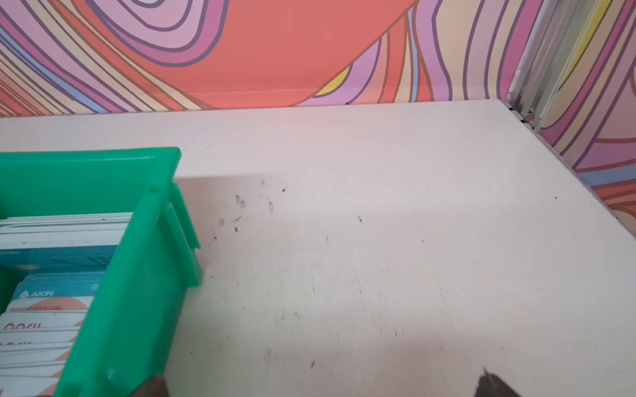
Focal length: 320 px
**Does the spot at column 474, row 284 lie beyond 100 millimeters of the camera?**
yes

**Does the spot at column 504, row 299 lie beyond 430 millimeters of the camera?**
no

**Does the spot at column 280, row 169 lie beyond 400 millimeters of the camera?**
no

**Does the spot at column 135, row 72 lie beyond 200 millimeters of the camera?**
yes

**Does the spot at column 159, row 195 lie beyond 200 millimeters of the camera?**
no

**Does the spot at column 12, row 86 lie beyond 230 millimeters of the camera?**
yes

